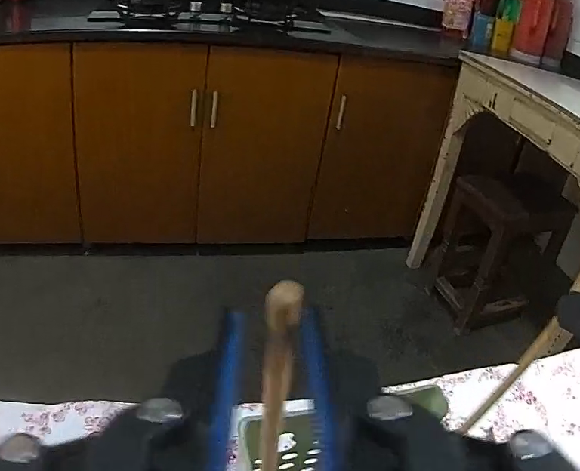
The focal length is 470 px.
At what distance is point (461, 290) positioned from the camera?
1467 mm

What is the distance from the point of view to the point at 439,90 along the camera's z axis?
1.387 meters

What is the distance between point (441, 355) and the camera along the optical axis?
1.314m

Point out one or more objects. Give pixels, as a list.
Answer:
- wooden chopstick [279, 395]

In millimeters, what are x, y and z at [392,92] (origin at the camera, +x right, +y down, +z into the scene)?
(318, -437, 1357)

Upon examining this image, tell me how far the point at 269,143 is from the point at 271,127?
0.048 meters

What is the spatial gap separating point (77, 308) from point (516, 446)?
4.477 ft

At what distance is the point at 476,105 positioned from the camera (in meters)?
1.251

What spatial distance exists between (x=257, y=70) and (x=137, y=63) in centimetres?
33.0

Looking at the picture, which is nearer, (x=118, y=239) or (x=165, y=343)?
(x=165, y=343)

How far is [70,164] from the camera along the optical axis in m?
1.253

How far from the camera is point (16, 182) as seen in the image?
4.053 feet

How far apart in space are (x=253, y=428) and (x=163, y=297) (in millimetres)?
1194

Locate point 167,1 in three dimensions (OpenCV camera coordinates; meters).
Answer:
(-0.374, -0.715, 1.260)

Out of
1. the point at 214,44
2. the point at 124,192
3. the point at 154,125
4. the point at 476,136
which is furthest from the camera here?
the point at 476,136

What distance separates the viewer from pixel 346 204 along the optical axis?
5.188 ft

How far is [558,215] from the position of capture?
124.8 cm

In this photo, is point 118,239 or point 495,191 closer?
point 495,191
